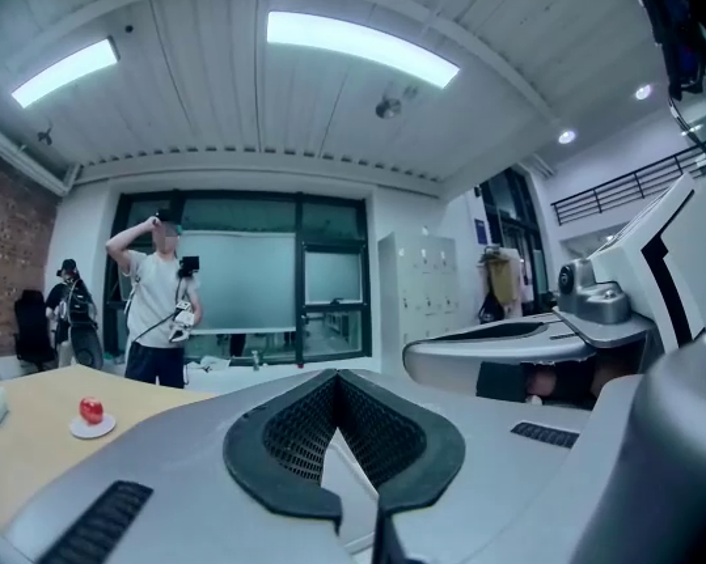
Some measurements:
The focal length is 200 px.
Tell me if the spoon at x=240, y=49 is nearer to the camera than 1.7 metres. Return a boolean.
no spoon visible
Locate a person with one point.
x=159, y=305
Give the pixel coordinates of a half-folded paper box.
no half-folded paper box in view
